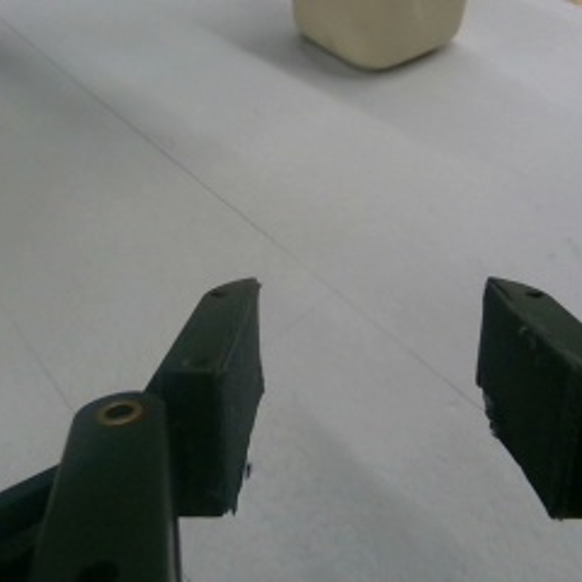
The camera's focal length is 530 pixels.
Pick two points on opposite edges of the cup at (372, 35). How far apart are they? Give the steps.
True size ~ 8.7 cm
Opposite edges: (301, 35), (454, 35)
Size in the image = 454 - 301 = 153 px
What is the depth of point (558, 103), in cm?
27.5
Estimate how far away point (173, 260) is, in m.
0.200
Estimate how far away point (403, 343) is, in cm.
17.7
